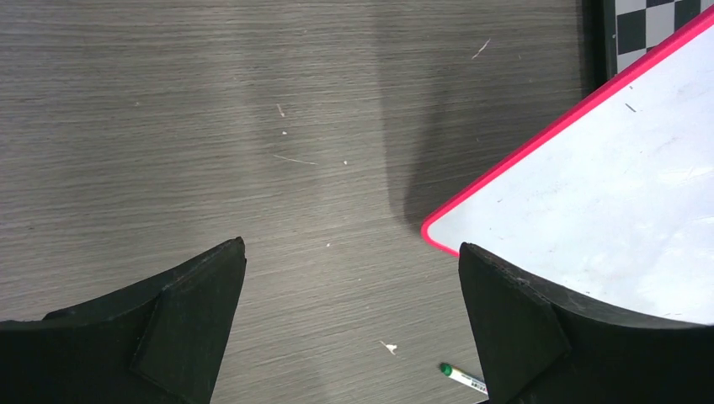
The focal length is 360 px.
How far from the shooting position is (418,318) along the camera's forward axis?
361mm

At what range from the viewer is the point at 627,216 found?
260 mm

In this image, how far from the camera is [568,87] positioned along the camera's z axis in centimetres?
35.8

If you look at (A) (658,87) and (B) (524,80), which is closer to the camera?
(A) (658,87)

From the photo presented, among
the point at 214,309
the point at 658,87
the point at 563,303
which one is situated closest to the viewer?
the point at 563,303

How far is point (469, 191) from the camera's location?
0.264 metres

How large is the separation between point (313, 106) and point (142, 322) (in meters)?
0.239

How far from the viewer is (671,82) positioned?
0.594 ft

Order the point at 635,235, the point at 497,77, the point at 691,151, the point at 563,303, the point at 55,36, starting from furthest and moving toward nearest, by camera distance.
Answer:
1. the point at 497,77
2. the point at 635,235
3. the point at 55,36
4. the point at 691,151
5. the point at 563,303

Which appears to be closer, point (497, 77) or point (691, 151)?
point (691, 151)

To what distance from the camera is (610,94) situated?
0.622 feet

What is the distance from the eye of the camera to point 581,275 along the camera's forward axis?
1.054 ft

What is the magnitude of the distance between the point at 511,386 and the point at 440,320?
0.921 feet

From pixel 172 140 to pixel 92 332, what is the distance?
0.235 meters

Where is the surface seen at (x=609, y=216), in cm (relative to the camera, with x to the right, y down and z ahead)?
(18.4, 0.9, 26.3)

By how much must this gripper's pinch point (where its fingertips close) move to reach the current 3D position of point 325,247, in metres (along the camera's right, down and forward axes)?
(-0.025, 0.019, 0.169)

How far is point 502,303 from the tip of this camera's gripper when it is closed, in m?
0.064

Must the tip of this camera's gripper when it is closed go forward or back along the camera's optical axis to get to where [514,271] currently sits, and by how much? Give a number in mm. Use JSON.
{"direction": "back", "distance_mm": 43}

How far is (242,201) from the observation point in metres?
0.291

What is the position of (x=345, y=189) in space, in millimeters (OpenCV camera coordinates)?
(-9, -13, 314)

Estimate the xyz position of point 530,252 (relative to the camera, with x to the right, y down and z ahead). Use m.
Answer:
(0.147, 0.041, 0.308)

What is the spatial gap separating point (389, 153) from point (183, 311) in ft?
0.805

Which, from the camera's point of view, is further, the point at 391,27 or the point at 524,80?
the point at 524,80

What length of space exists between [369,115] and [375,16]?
0.079 metres

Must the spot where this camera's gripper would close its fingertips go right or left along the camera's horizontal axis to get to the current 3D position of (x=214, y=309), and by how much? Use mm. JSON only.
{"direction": "left", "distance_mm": 43}

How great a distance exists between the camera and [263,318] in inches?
12.42

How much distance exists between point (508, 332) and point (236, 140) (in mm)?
241
